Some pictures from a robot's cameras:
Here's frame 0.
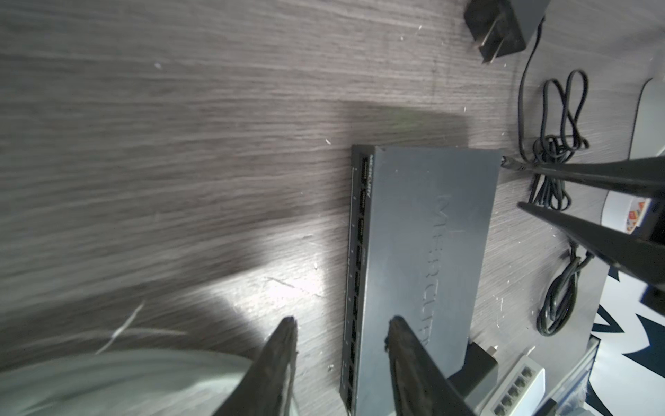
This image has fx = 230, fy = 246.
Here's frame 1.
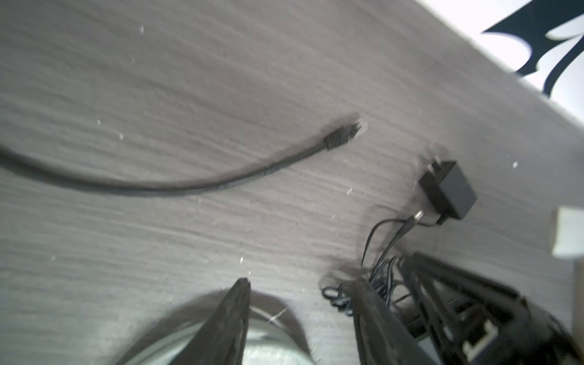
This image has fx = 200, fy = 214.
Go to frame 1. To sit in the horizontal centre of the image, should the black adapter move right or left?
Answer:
left
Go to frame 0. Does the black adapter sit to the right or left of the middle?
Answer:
right
